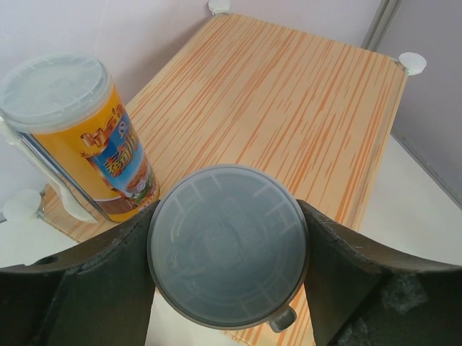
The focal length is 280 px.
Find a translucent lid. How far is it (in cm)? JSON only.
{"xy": [227, 239], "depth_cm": 11.4}
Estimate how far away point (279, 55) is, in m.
0.397
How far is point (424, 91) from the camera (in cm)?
64.2
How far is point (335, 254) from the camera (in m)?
0.089
